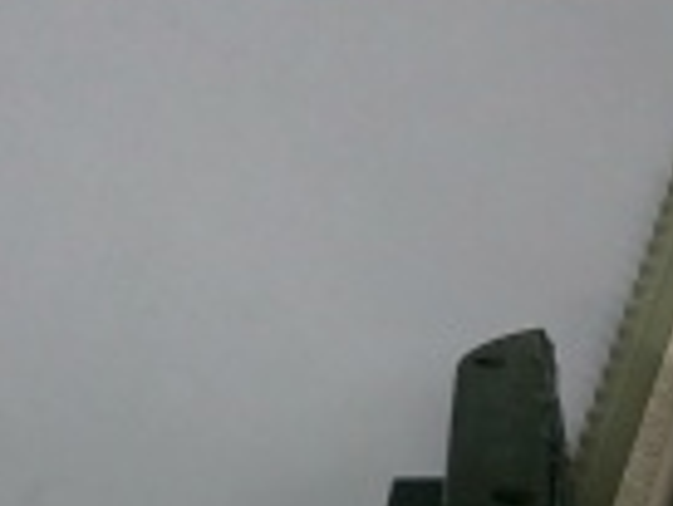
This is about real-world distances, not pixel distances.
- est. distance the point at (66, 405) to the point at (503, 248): 5.3 cm.
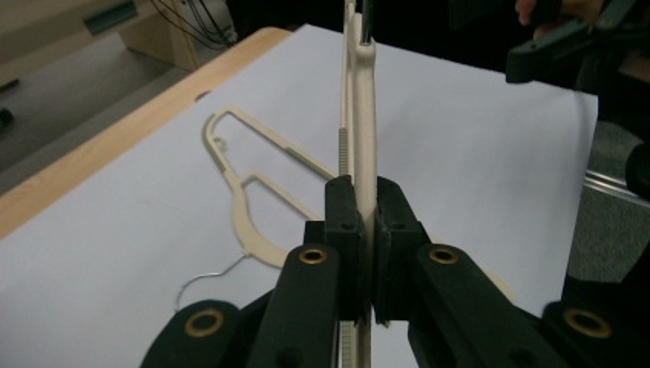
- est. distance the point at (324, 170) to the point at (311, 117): 10.7 cm.
